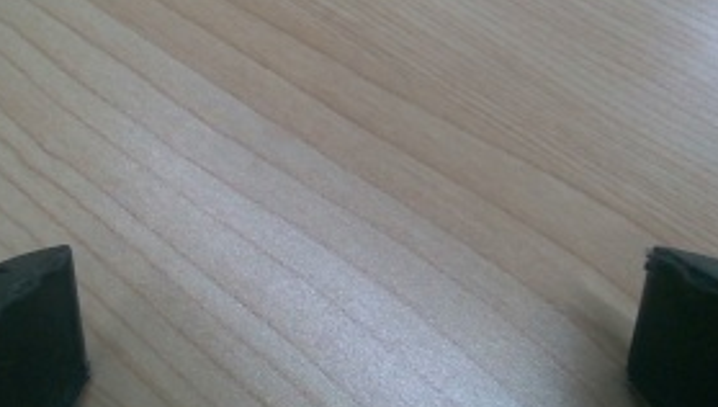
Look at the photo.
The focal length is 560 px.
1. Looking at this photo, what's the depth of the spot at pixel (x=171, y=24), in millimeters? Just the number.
131
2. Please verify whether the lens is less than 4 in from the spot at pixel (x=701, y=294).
Yes
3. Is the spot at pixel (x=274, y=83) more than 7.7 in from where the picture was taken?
No
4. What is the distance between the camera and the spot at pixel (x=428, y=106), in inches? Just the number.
4.9
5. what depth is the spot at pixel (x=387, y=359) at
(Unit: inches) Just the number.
3.8
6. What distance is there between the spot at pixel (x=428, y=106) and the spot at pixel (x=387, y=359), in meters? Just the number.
0.056
